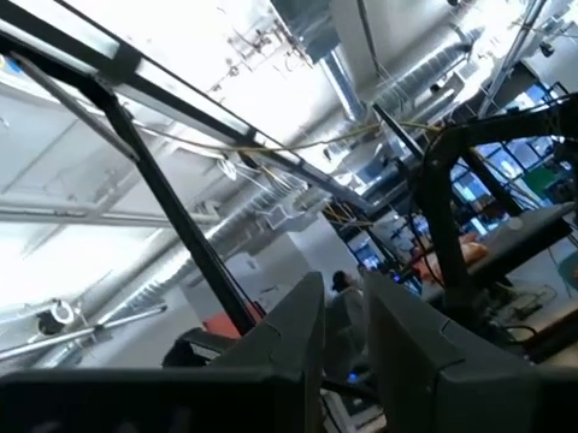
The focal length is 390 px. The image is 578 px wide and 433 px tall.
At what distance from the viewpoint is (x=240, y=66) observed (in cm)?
329.7

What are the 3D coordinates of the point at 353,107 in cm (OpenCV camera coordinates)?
(76.2, -127.9, 457.4)

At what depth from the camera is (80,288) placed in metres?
4.817

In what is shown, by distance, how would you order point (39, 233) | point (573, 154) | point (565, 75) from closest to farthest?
point (573, 154) < point (39, 233) < point (565, 75)

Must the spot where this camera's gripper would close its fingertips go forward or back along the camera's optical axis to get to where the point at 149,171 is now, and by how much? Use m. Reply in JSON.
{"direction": "forward", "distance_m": 0.781}

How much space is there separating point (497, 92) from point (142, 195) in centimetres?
509.3

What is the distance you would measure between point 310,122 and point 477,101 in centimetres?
279.2

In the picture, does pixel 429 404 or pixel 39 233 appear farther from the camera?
pixel 39 233

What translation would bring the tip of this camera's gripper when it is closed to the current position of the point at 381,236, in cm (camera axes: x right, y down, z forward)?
(123.6, 25.0, 514.2)

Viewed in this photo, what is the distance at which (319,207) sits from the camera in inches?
228.30

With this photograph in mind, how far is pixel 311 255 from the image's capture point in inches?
218.28

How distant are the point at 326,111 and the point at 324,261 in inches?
80.41

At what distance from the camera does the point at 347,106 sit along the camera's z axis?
4507 mm

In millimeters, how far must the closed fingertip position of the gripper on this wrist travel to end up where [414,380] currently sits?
42

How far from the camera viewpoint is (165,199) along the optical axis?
2.856 ft

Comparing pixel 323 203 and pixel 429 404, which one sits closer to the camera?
pixel 429 404

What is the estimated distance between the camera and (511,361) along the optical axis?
0.192ft

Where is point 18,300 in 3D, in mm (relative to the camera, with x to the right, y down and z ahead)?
(-2838, 882, 4243)

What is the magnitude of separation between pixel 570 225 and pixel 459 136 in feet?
1.848

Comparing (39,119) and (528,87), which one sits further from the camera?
(528,87)

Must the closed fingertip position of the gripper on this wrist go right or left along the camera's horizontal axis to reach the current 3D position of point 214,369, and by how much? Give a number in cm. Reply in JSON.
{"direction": "left", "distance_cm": 2.4}

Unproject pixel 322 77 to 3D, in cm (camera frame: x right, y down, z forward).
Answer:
(35.6, -147.4, 414.7)

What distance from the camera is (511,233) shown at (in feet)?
3.473

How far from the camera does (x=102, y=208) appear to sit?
3.893 metres

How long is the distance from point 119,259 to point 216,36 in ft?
10.342

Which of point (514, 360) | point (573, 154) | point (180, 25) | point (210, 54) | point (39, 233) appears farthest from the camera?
point (39, 233)

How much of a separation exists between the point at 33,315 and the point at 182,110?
3301mm
